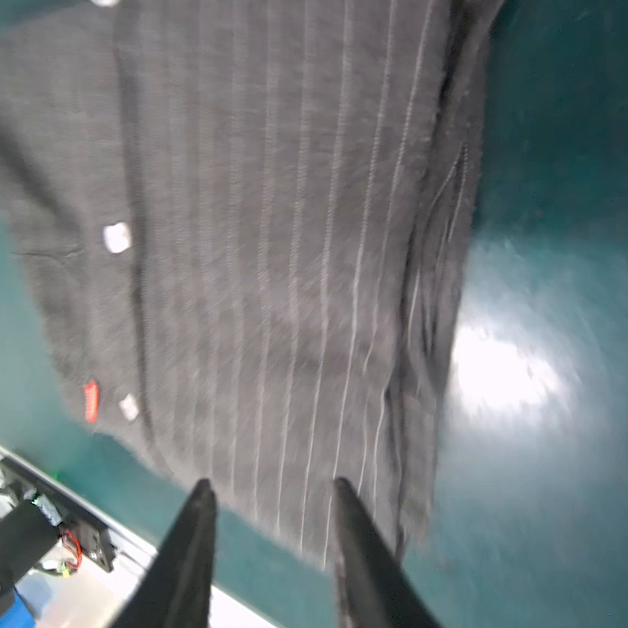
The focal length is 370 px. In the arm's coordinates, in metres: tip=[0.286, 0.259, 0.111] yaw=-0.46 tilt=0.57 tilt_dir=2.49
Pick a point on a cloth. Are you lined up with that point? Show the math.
Cloth: pixel (218, 114)
Going straight down, the gripper lands at: (352, 366)
Gap right in the image ≈ -0.055 m
Gap up in the image ≈ 0.089 m
Image right, in the arm's axes = (cos(yaw), sin(yaw)) = (cos(-0.46), sin(-0.46)) = (0.896, -0.444)
Image up, in the arm's axes = (-sin(yaw), cos(yaw)) = (0.444, 0.896)
Move = gap right * image right + gap up * image up = -0.055 * (0.896, -0.444) + 0.089 * (0.444, 0.896) = (-0.010, 0.104) m
Goal = tip + move = (0.286, 0.259) + (-0.010, 0.104) = (0.276, 0.363) m
Distance to move = sqrt((-0.010)^2 + 0.104^2) = 0.104 m
Lined up (within 0.02 m)? 0.104 >= 0.02, so no
